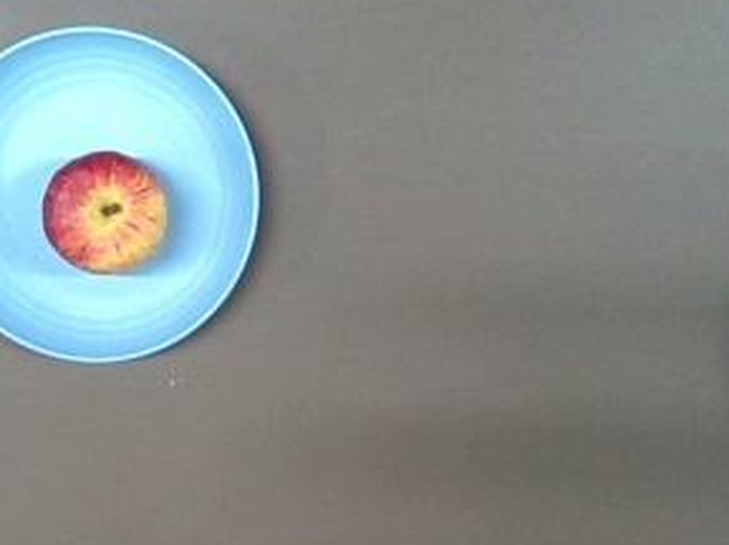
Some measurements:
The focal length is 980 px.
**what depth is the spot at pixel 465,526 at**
0.643 metres

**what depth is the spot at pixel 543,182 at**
0.624 metres

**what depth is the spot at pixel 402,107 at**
0.610 metres

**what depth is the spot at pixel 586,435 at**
0.644 metres

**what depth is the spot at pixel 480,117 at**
0.616 metres

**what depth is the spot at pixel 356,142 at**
0.610 metres

